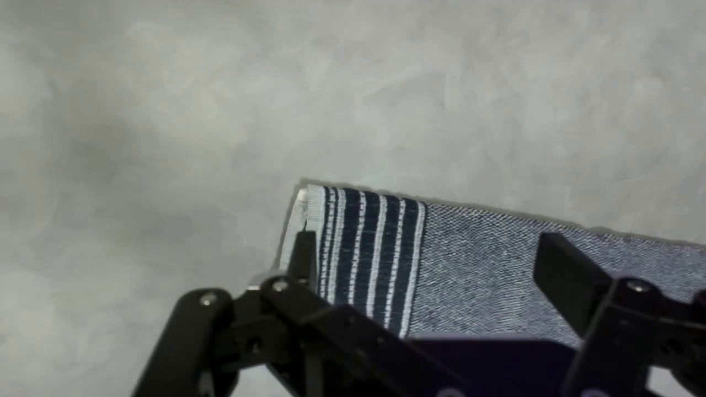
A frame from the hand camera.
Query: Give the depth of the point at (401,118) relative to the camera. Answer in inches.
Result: The estimated depth of the point at (401,118) from the camera is 14.0 inches.
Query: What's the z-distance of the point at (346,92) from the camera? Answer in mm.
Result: The distance between the lens and the point at (346,92) is 336 millimetres.
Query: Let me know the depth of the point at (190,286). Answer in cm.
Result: The estimated depth of the point at (190,286) from the camera is 33.4 centimetres.
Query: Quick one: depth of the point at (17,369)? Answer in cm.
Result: Relative to the camera, the point at (17,369) sits at a depth of 30.8 centimetres.
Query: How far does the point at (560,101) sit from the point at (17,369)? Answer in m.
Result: The actual distance between the point at (17,369) and the point at (560,101) is close to 0.525 metres.
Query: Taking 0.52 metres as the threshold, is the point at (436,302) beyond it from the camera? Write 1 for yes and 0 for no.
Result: 0
